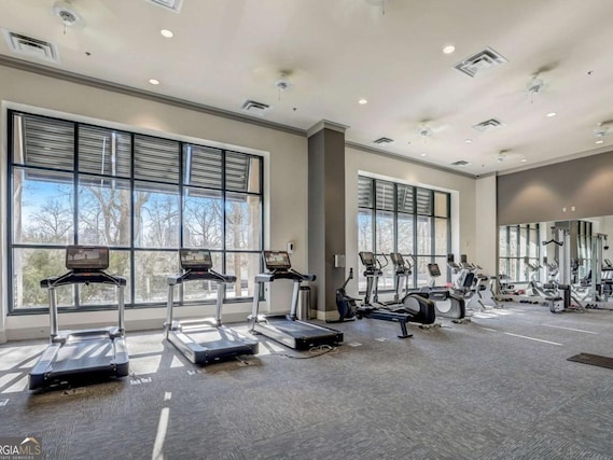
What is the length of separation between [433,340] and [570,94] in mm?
5083

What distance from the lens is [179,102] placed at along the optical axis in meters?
6.67

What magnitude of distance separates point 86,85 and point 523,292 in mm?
12685

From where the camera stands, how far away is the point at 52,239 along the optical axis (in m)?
5.80

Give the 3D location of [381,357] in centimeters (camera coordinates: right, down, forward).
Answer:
(102, 172, 456)

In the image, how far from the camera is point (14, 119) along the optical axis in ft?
18.5

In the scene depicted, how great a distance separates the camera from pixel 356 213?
891 cm

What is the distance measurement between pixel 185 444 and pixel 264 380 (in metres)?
1.34

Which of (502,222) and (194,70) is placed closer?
(194,70)

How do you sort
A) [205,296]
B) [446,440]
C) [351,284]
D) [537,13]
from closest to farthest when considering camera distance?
[446,440] → [537,13] → [205,296] → [351,284]

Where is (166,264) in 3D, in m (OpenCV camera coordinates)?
(-2.70, 0.67, 6.68)

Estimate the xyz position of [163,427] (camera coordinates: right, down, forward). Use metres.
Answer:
(-1.12, 1.55, 2.71)

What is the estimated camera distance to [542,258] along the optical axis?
34.6 feet

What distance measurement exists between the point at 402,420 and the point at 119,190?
238 inches

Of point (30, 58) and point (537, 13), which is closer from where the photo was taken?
point (537, 13)

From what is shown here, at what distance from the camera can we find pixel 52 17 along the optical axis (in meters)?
4.43

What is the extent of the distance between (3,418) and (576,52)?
25.7 feet

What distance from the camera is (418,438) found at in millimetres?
2488

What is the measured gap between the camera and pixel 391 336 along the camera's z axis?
5.73m

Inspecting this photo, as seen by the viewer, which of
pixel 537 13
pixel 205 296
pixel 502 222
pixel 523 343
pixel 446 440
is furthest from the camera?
pixel 502 222

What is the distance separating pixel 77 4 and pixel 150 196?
323cm

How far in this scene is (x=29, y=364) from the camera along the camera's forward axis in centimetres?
426

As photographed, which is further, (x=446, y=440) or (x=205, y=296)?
(x=205, y=296)
